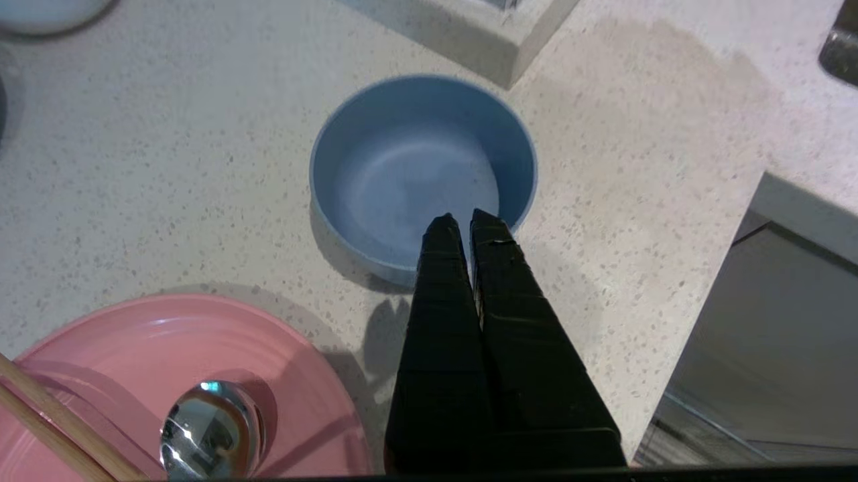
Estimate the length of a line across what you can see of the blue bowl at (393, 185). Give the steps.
Actual span ≈ 13.9 cm
Edges: (315, 229), (517, 117)
Apparent span = sqrt((517 - 315)^2 + (229 - 117)^2) = 231 px
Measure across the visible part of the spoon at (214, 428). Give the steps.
Actual span ≈ 4.6 cm
Edges: (161, 431), (262, 427)
Apparent span = sqrt((262 - 161)^2 + (431 - 427)^2) = 101 px
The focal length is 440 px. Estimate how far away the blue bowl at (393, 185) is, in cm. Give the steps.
Distance from the camera = focal length * actual span / apparent span = 440 * 13.9 / 231 = 26.5 cm
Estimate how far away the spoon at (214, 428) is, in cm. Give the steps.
Distance from the camera = focal length * actual span / apparent span = 440 * 4.6 / 101 = 20.0 cm
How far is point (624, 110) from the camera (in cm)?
31.7
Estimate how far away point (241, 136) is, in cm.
30.3
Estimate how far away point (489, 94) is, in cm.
24.9
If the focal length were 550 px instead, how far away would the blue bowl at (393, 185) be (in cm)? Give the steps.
Distance from the camera = focal length * actual span / apparent span = 550 * 13.9 / 231 = 33.1 cm
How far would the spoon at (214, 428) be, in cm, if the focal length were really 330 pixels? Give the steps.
Distance from the camera = focal length * actual span / apparent span = 330 * 4.6 / 101 = 15.0 cm
